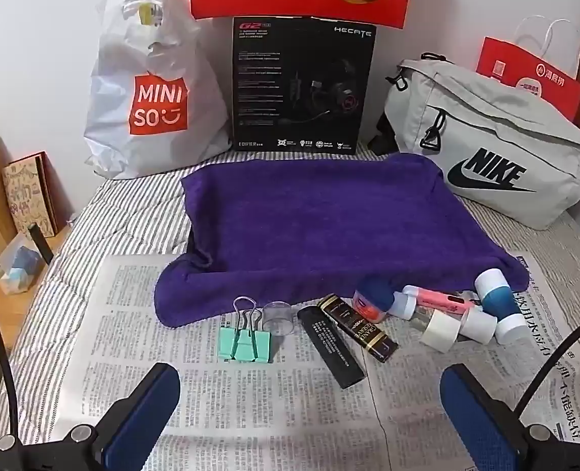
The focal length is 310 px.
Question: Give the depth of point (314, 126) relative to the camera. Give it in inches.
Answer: The depth is 19.4 inches.

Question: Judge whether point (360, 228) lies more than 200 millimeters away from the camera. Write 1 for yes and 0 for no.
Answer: 1

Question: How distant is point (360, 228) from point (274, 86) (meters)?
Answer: Around 0.263 meters, point to point.

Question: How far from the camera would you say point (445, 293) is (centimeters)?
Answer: Its depth is about 29.4 centimeters.

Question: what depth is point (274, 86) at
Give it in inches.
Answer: 17.5 inches, roughly.

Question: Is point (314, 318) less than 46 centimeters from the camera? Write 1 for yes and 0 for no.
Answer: 1

